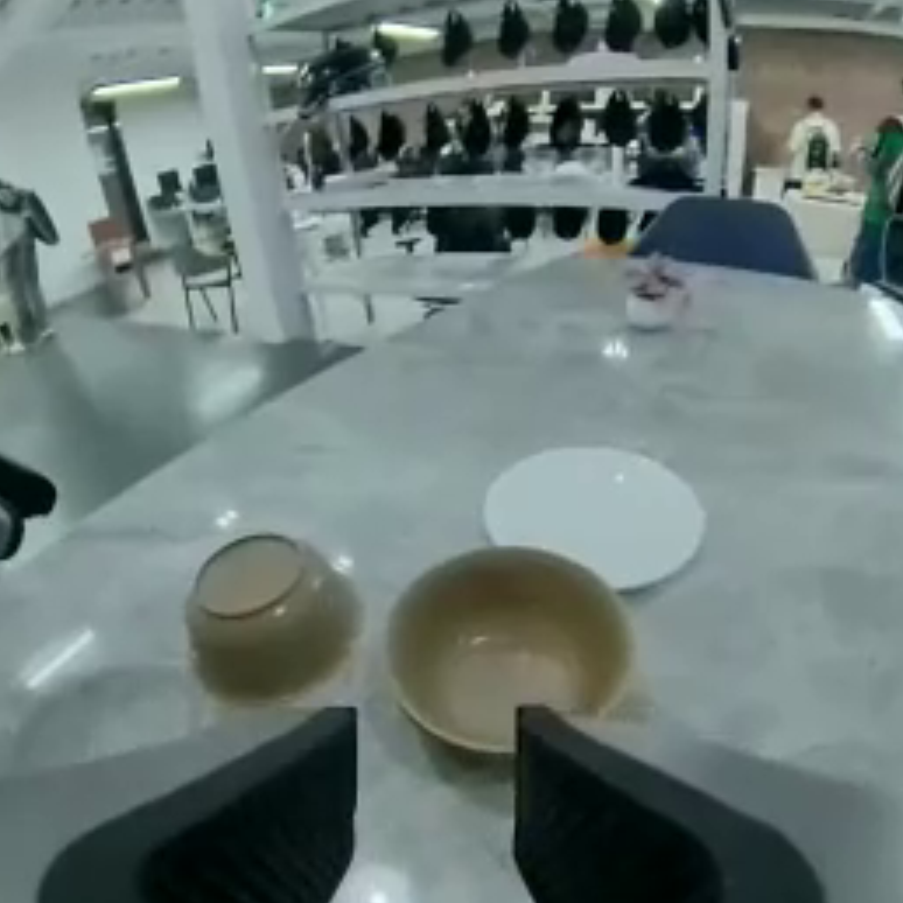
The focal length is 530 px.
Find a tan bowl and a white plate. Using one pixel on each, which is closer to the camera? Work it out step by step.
Tan bowl: at (271, 621), depth ≈ 27.2 cm
White plate: at (621, 512), depth ≈ 36.2 cm
Comparison: 27.2 < 36.2
Closer: tan bowl
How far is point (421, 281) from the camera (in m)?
2.519
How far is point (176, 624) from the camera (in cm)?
32.9
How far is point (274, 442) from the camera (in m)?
0.519
